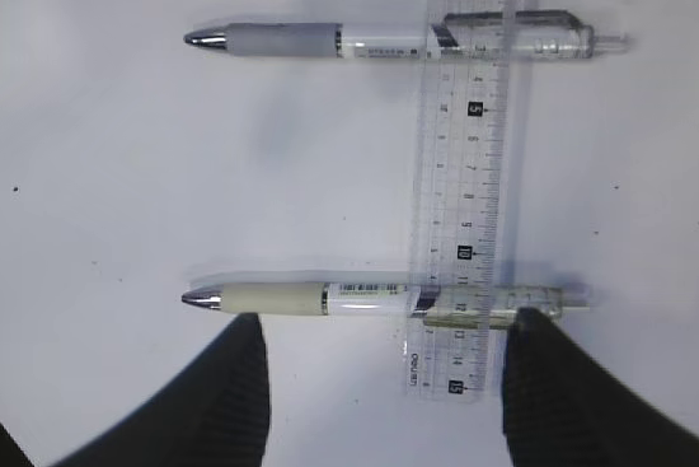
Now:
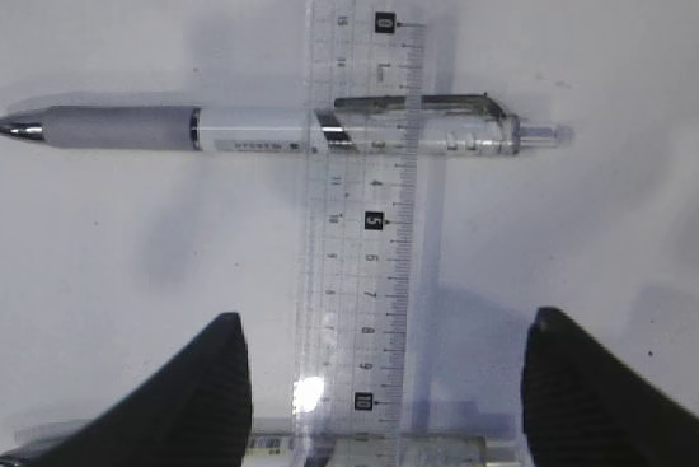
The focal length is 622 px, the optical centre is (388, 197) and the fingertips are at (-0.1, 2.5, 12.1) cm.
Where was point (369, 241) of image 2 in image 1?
[471, 125]
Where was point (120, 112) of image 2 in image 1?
[282, 27]
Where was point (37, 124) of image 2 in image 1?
[221, 36]
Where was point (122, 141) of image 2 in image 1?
[285, 49]
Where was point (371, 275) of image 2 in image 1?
[472, 152]
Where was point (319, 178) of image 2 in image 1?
[433, 76]
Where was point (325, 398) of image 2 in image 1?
[434, 250]
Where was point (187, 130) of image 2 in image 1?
[333, 41]
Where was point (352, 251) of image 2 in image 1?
[458, 133]
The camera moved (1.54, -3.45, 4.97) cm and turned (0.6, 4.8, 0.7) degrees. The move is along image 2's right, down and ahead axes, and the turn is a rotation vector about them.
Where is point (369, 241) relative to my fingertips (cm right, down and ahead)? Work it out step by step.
Match in image 1: (471, 125)
Lens distortion: small
Without the rotation = (471, 125) rotated by (-0.6, -4.8, -0.7) degrees = (418, 131)
Disparity in y = 131 - 241 = -110 px
Pixels from centre = 131 - 197 = -66 px
Depth = (focal length × move down - pixels from centre × move ahead) / disparity = (622 × (-3.45) - (-66) × 4.97) / (-110) = (-2145.9 - (-328.02)) / (-110) = -1817.88 / (-110) = 16.5 cm
Right of the camera = (x - centre x) × depth / focal length = (369 - 388) × 16.5 / 622 = -0.5 cm
Down from the camera = (y - centre y) × depth / focal length = (241 - 197) × 16.5 / 622 = 1.2 cm
Offset = (right, down, depth) - fingertips = (-0.5, 1.2, 16.5) - (-0.1, 2.5, 12.1) = (-0.4, -1.3, 4.4) cm
Between the fingers? no
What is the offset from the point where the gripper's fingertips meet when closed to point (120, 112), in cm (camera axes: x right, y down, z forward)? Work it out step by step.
Match in image 1: (282, 27)
Lens distortion: small
Without the rotation = (282, 27) rotated by (-0.6, -4.8, -0.7) degrees = (226, 33)
Disparity in x = 226 - 120 = 106 px
Pixels from centre = 226 - 388 = -162 px
Depth = (focal length × move right - pixels from centre × move ahead) / disparity = (622 × 1.54 - (-162) × 4.97) / 106 = (957.88 - (-805.14)) / 106 = 1763.02 / 106 = 16.6 cm
Right of the camera = (x - centre x) × depth / focal length = (120 - 388) × 16.6 / 622 = -7.2 cm
Down from the camera = (y - centre y) × depth / focal length = (112 - 197) × 16.6 / 622 = -2.3 cm
Offset = (right, down, depth) - fingertips = (-7.2, -2.3, 16.6) - (-0.1, 2.5, 12.1) = (-7.1, -4.8, 4.5) cm
Between the fingers? no
